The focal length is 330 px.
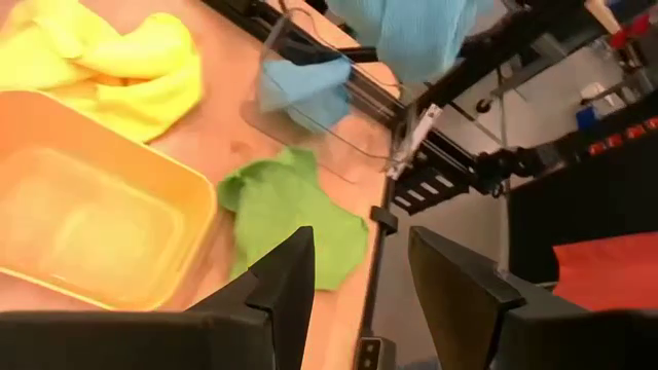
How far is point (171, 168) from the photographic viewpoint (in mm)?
338

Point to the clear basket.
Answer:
[340, 113]

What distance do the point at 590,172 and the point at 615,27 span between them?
3.949 ft

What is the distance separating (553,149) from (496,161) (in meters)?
0.11

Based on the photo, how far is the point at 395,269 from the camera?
1671 millimetres

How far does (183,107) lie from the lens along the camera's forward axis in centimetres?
42.0

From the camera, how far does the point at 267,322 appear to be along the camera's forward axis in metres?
0.06

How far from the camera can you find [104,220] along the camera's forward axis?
0.35 meters

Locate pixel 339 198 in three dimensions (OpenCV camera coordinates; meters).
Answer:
(0.013, 0.017, 0.543)

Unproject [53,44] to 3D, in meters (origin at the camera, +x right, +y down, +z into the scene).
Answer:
(-0.282, -0.146, 0.335)

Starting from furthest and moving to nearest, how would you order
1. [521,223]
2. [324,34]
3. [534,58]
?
1. [534,58]
2. [521,223]
3. [324,34]

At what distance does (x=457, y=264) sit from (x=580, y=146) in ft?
2.29

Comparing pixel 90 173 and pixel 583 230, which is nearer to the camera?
pixel 90 173

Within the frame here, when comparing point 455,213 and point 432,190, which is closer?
point 432,190

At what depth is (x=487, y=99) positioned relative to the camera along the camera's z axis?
309.5 centimetres

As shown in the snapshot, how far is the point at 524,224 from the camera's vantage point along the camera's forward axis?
2.35 meters

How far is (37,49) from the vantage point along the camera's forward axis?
333 mm

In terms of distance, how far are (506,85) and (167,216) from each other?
3.44m
